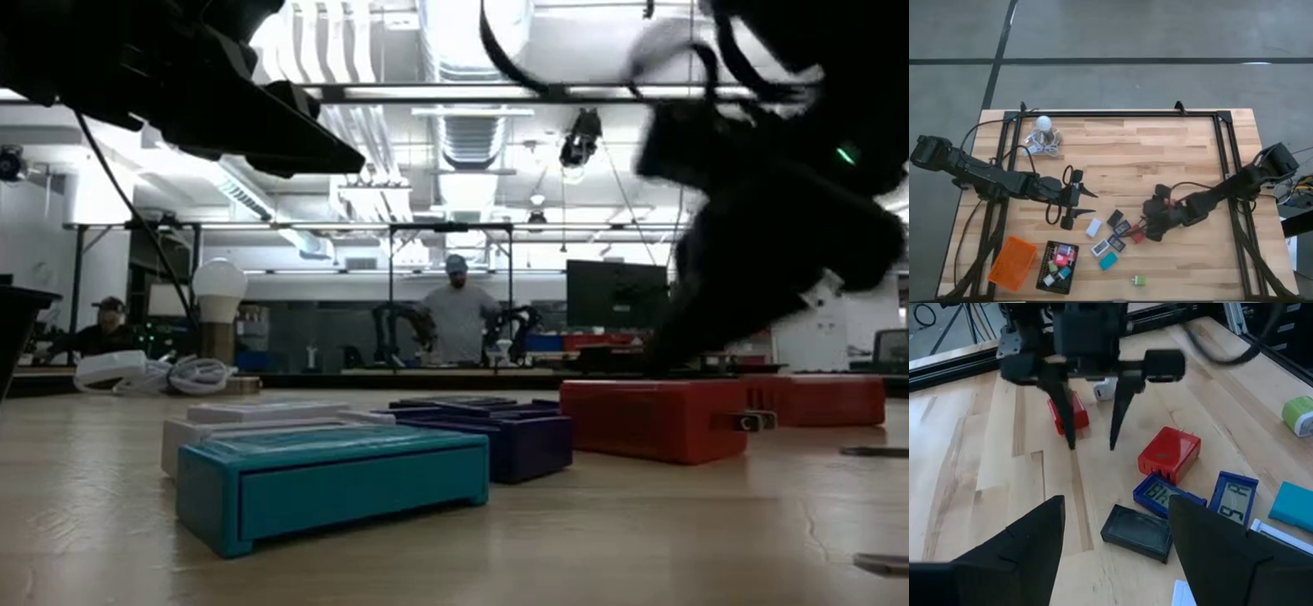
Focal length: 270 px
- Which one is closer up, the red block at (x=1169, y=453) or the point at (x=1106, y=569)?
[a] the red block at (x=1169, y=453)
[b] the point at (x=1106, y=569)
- b
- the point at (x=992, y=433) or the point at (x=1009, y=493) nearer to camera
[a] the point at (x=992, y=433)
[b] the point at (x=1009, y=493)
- b
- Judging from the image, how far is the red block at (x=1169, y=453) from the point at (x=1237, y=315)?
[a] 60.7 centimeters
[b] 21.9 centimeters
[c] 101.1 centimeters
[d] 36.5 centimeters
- d
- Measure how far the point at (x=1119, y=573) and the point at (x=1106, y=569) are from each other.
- 1.3 centimeters
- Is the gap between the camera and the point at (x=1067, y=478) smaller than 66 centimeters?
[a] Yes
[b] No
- a
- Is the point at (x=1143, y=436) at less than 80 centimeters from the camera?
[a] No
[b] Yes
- b
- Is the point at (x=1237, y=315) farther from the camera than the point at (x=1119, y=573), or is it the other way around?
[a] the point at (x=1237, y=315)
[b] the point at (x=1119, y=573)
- a
